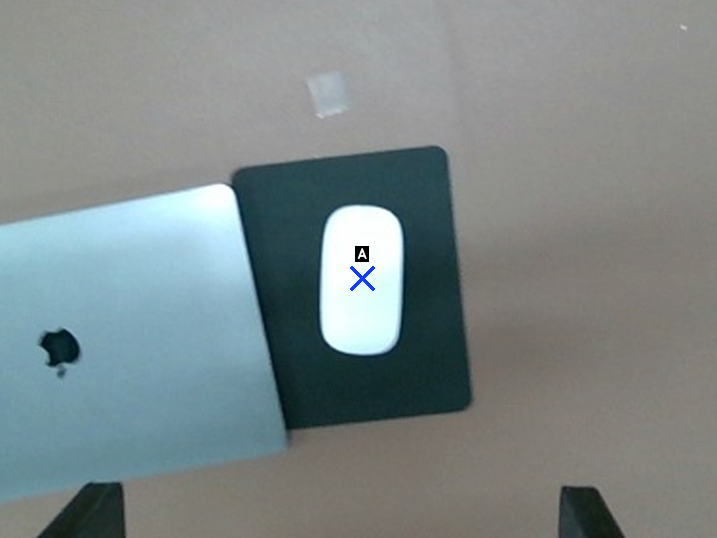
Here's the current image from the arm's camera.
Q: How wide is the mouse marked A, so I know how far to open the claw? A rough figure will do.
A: approximately 6 centimetres
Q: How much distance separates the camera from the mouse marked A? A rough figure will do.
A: approximately 55 centimetres
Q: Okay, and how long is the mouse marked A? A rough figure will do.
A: approximately 11 centimetres
